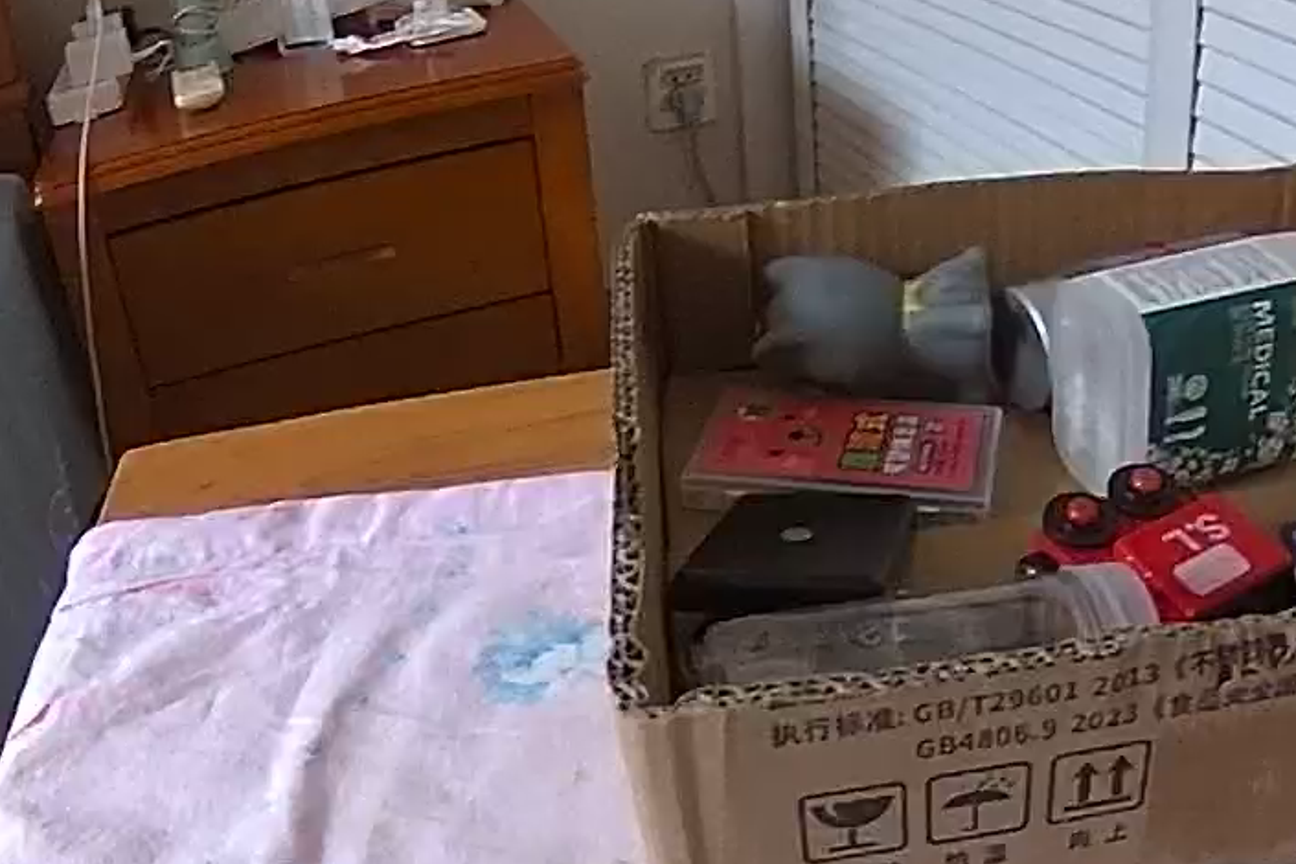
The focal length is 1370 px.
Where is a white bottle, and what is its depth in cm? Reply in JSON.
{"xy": [1206, 361], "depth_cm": 35.8}
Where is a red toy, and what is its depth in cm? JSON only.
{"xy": [1206, 561], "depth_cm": 31.3}
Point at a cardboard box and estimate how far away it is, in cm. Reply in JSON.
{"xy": [1043, 785], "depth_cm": 25.5}
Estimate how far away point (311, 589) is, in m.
0.40
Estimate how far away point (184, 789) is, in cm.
33.3
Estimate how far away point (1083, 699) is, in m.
0.24
